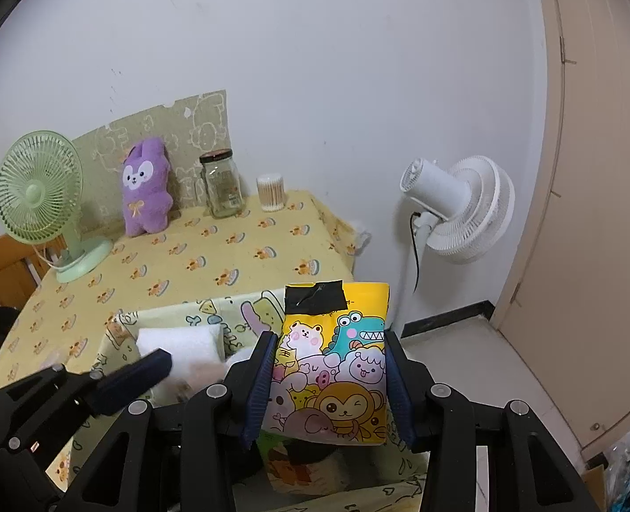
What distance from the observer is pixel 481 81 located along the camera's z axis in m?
0.572

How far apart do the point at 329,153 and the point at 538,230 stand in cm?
83.7

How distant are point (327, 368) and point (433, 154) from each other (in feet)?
2.470

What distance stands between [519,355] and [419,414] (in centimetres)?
131.7

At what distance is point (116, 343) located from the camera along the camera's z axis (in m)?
0.160

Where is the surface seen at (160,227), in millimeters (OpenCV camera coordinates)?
(-344, -66, 534)

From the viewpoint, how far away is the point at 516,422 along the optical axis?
0.051 meters

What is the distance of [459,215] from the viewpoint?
22.10 inches

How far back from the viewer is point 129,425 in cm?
5.4

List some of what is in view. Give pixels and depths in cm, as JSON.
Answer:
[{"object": "upright cartoon pouch", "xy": [334, 365], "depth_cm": 10.0}]

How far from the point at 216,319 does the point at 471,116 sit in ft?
2.738

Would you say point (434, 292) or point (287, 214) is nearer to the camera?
point (287, 214)

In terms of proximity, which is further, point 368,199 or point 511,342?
point 511,342

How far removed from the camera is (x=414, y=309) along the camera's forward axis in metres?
1.025

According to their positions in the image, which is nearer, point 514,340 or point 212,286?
point 212,286

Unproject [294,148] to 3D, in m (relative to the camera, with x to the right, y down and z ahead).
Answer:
(-0.052, -0.259, 0.622)

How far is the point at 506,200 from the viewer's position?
0.470 meters

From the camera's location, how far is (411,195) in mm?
577
